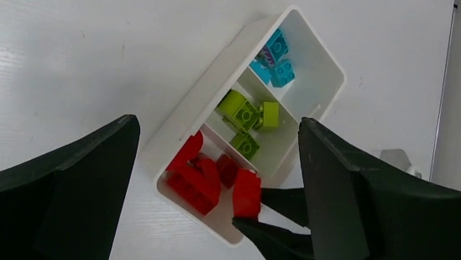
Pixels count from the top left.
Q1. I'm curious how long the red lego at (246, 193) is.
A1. roughly 4 centimetres

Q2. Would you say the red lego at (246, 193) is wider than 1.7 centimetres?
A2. yes

